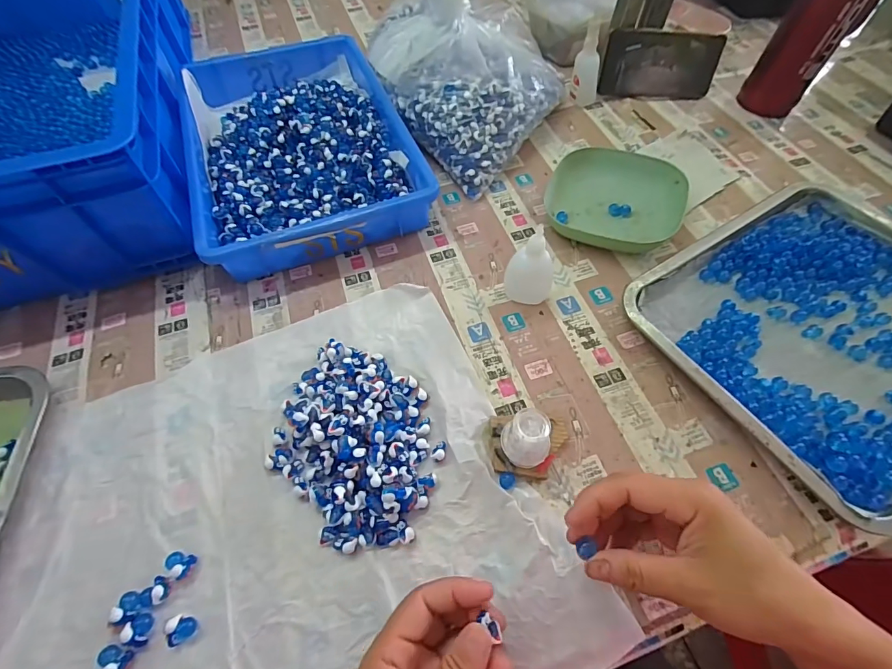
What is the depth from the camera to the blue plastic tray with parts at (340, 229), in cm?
52.7
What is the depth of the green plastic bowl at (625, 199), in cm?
48.7
